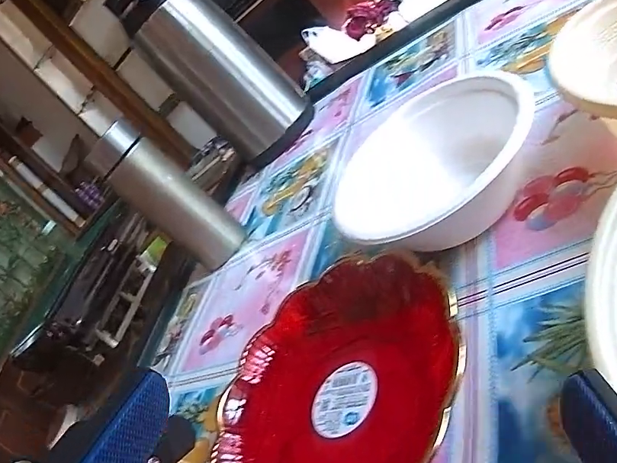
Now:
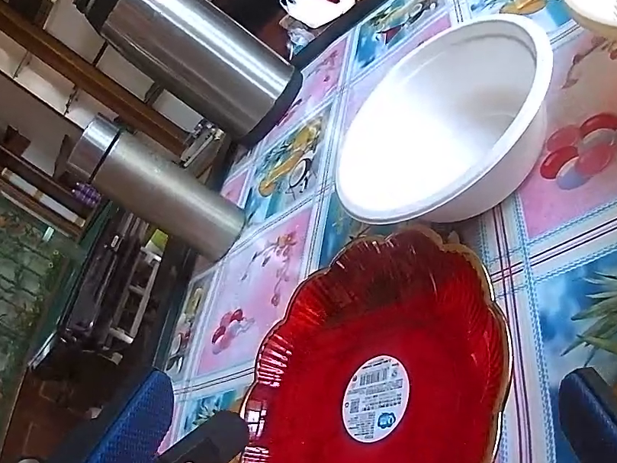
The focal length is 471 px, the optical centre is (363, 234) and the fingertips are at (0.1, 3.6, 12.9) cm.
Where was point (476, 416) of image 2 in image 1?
[429, 419]
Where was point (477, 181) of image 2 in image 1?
[448, 216]
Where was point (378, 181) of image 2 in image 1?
[370, 208]
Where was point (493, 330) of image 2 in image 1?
[451, 347]
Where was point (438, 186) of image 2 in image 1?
[418, 217]
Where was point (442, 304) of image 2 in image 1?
[412, 321]
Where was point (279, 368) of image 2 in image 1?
[261, 366]
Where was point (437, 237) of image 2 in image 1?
[415, 262]
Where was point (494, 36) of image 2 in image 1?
[489, 91]
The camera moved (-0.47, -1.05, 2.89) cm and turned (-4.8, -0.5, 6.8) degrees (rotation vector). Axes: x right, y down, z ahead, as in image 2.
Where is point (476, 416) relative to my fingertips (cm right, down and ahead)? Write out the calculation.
Same point in image 1: (429, 419)
Lens distortion: large, but it mostly cancels out here
Corrected for the turn = (429, 419) rotated by (4.8, 0.5, -6.8) degrees = (450, 366)
Parallax in y = 366 − 416 = -50 px
Pixels from centre = 366 − 234 = 132 px
Depth = (focal length × move down − pixels from centre × move ahead) / parallax = (471 × (-1.05) − 132 × 2.89) / (-50) = (-494.55 − 381.48) / (-50) = -876.03 / (-50) = 17.5 cm
Right of the camera ≈ 4.5 cm
Down from the camera ≈ 7.3 cm
Offset = (right, down, depth) − fingertips = (4.5, 7.3, 17.5) − (0.1, 3.6, 12.9) = (4.4, 3.7, 4.6) cm
Would closing now pinch that exact spot? no
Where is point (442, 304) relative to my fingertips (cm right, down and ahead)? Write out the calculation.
Same point in image 1: (412, 321)
Lens distortion: small
Corrected for the turn = (412, 321) rotated by (4.8, 0.5, -6.8) degrees = (423, 274)
Parallax in y = 274 − 304 = -30 px
Pixels from centre = 274 − 234 = 40 px
Depth = (focal length × move down − pixels from centre × move ahead) / parallax = (471 × (-1.05) − 40 × 2.89) / (-30) = (-494.55 − 115.6) / (-30) = -610.15 / (-30) = 20.3 cm
Right of the camera = (x − centre x) × depth / focal length = (442 − 363) × 20.3 / 471 = 3.4 cm
Down from the camera = (y − centre y) × depth / focal length = (304 − 234) × 20.3 / 471 = 3.0 cm
Offset = (right, down, depth) − fingertips = (3.4, 3.0, 20.3) − (0.1, 3.6, 12.9) = (3.3, -0.6, 7.4) cm
Would closing now pinch that exact spot? no
